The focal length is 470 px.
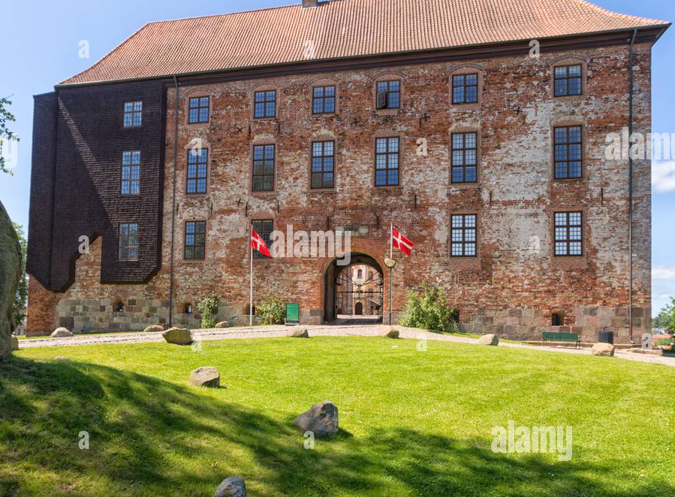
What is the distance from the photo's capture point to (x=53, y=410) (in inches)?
210

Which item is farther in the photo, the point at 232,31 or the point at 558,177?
the point at 232,31

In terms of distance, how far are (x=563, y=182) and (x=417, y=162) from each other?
21.1ft

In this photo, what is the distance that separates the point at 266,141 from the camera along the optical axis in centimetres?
2445

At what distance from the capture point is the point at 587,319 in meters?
20.7

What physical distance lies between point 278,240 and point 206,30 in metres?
15.1

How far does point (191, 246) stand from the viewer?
2442 cm

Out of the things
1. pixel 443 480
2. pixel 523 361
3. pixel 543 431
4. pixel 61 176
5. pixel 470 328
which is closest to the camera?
pixel 443 480

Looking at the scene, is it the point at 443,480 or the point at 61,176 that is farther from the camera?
the point at 61,176

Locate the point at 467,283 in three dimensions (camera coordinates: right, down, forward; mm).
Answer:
(5916, 1631, 21852)

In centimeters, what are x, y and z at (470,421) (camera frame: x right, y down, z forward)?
(209, 274, 737)

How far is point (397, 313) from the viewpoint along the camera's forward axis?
2238cm

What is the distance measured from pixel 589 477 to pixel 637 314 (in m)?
17.7

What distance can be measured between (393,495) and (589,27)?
23904 mm

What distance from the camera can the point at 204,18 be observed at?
30.6 meters

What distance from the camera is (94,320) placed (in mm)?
23988

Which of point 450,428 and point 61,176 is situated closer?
point 450,428

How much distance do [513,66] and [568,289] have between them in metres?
10.5

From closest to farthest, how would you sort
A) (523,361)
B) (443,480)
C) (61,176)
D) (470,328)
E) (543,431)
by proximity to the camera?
(443,480), (543,431), (523,361), (470,328), (61,176)

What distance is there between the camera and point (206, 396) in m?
7.25

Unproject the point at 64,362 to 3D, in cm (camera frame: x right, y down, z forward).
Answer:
(-429, 178, 701)

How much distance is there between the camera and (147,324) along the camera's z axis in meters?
23.8

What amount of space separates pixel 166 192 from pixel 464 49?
16425 millimetres
